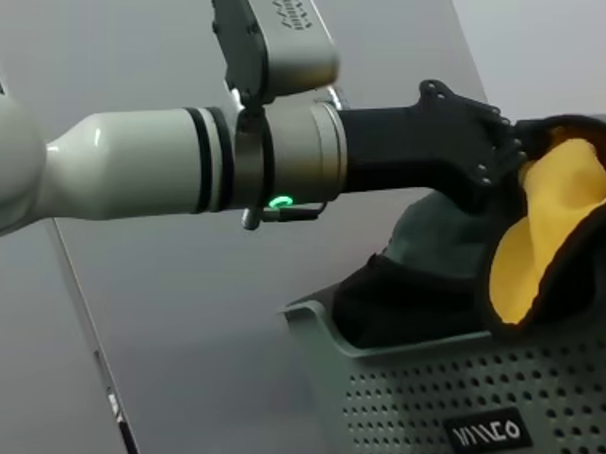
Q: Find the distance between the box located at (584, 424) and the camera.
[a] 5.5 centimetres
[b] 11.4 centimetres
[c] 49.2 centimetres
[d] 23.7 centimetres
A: [c] 49.2 centimetres
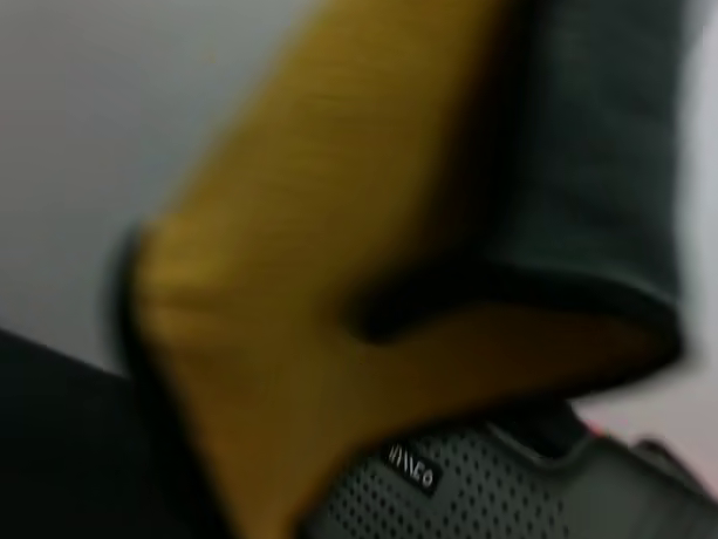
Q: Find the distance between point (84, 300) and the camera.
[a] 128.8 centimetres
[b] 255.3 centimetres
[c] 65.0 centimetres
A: [c] 65.0 centimetres
